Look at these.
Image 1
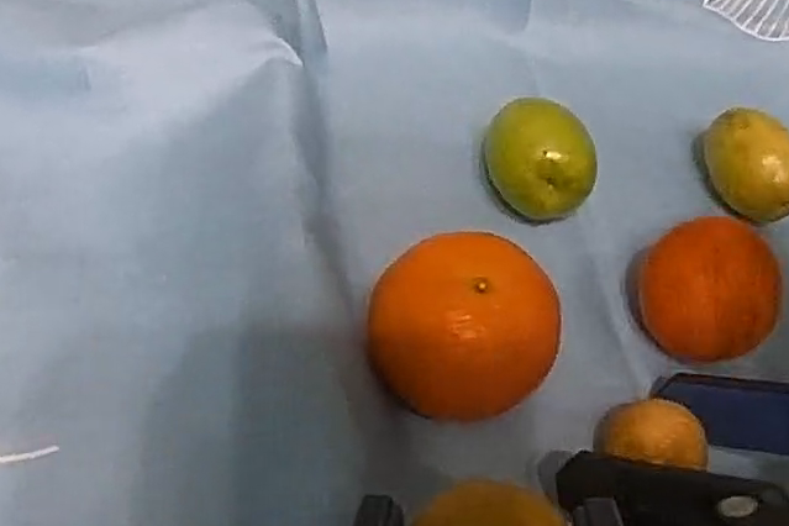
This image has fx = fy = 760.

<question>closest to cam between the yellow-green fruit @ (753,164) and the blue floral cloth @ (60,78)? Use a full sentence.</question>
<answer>Comparing the yellow-green fruit @ (753,164) and the blue floral cloth @ (60,78), the smaller distance from the camera belongs to the blue floral cloth.</answer>
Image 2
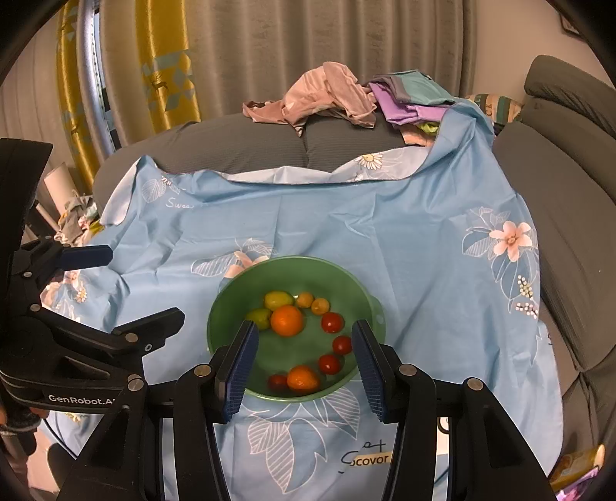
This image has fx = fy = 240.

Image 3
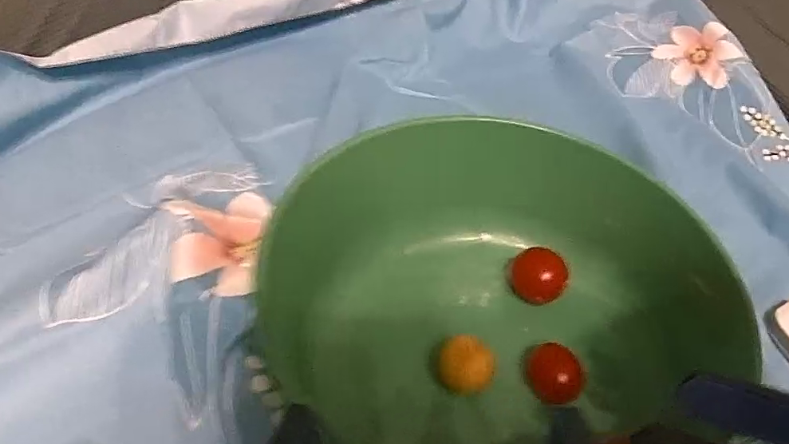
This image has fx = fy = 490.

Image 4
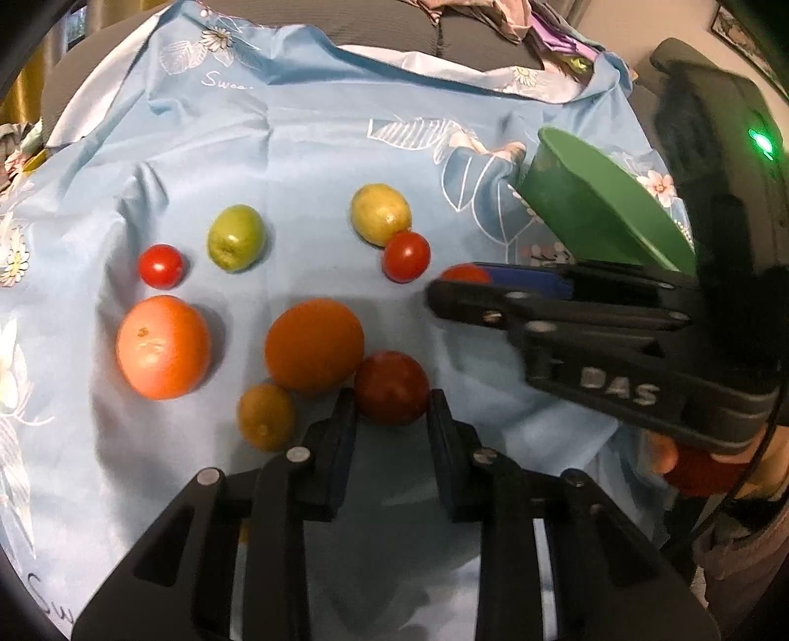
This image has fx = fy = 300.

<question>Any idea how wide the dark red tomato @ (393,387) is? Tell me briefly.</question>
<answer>The dark red tomato @ (393,387) is roughly 2.9 centimeters across.</answer>
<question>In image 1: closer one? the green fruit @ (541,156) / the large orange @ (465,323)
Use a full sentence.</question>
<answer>For the green fruit @ (541,156) versus the large orange @ (465,323), closer to the camera is the large orange.</answer>
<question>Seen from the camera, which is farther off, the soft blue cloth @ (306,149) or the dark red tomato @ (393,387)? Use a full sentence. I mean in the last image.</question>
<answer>Ranking the soft blue cloth @ (306,149) and the dark red tomato @ (393,387) by depth, the farther comes out as the soft blue cloth.</answer>
